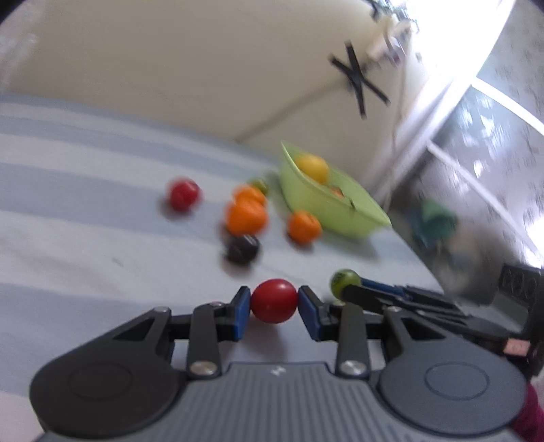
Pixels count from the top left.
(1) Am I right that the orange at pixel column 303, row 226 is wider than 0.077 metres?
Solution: no
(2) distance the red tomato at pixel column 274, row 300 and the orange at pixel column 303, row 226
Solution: 0.146 metres
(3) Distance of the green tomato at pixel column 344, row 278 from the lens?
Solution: 0.214 metres
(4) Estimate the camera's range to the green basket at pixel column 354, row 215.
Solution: 0.345 metres
